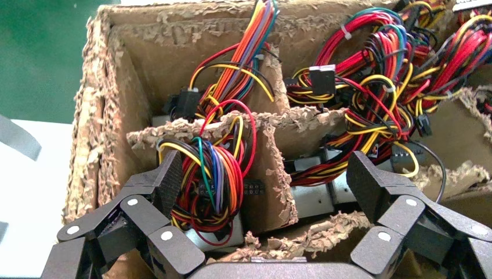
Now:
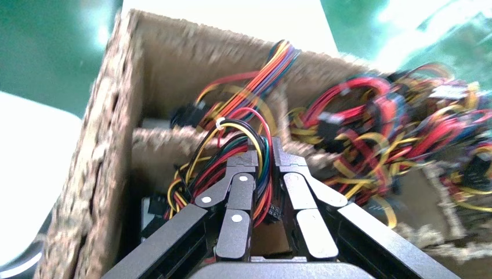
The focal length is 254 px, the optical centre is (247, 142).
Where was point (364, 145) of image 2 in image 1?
[370, 90]
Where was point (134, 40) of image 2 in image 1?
[112, 39]
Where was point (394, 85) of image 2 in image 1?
[405, 12]
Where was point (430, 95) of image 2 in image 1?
[453, 8]
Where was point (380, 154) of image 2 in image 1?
[392, 95]
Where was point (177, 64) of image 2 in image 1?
[164, 53]
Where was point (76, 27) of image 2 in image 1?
hidden
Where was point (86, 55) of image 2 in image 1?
hidden
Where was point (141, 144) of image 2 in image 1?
[138, 143]
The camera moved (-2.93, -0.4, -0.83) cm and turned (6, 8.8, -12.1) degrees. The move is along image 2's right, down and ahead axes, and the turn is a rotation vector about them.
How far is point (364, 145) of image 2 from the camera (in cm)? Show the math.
Same point in image 1: (370, 90)
Lens distortion: small
With the camera's turn undone = (370, 90) rotated by (-6, -8.8, 12.1) degrees = (329, 140)
Parallax in x = 329 - 364 = -35 px
Pixels from centre = 329 - 247 = 82 px
Depth = (focal length * move right - pixels from centre * move ahead) / parallax = (254 * (-2.93) - 82 * (-0.83)) / (-35) = (-744.22 - (-68.06)) / (-35) = -676.16 / (-35) = 19.3 cm
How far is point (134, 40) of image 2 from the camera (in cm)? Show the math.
Same point in image 1: (112, 39)
Lens distortion: small
With the camera's turn undone = (112, 39) rotated by (-6, -8.8, 12.1) degrees = (89, 30)
Parallax in x = 89 - 134 = -45 px
Pixels from centre = 89 - 247 = -158 px
Depth = (focal length * move right - pixels from centre * move ahead) / parallax = (254 * (-2.93) - (-158) * (-0.83)) / (-45) = (-744.22 - 131.14) / (-45) = -875.36 / (-45) = 19.5 cm
